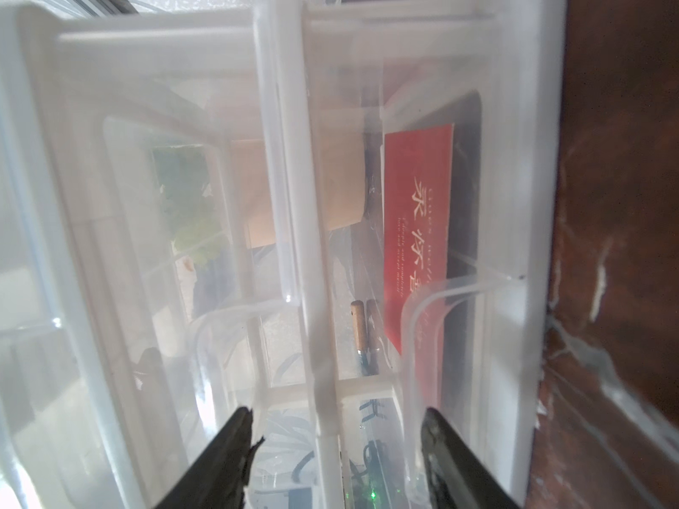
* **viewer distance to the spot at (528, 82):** 8 cm
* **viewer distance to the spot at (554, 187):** 8 cm
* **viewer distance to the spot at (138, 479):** 9 cm
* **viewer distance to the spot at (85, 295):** 8 cm
